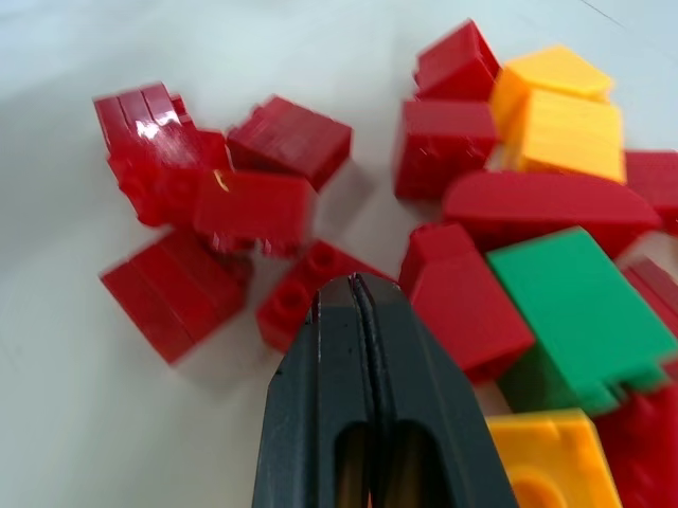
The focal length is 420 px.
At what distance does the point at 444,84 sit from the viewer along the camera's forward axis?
0.540ft

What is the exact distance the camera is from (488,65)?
0.552ft

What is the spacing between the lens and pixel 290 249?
0.112 metres

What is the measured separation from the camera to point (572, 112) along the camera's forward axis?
140 mm

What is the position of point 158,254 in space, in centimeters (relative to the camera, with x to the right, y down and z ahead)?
(-5.0, 0.0, 11.8)

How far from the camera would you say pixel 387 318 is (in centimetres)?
7.1

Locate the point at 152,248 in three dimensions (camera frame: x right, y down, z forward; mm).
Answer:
(-52, -2, 119)

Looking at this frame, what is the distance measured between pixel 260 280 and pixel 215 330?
0.83 inches

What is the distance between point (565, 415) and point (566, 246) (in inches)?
1.72

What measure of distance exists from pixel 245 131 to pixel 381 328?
3.83 inches

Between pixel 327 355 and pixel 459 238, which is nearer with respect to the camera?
pixel 327 355

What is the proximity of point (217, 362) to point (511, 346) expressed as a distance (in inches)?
3.08

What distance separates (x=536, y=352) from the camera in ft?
0.311

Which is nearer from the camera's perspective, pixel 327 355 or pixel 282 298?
pixel 327 355

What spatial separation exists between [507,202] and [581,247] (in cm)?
2.2

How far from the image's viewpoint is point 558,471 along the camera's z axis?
7.9 centimetres

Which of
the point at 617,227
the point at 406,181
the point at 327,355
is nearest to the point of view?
the point at 327,355

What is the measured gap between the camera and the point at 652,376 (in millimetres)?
90

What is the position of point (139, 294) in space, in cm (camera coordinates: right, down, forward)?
(-5.2, 1.1, 11.1)

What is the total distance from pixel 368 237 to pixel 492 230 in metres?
0.043

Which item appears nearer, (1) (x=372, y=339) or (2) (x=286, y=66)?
(1) (x=372, y=339)

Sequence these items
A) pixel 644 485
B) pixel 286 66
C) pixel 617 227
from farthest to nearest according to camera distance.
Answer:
pixel 286 66 > pixel 617 227 > pixel 644 485

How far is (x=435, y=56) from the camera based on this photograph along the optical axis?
176 mm
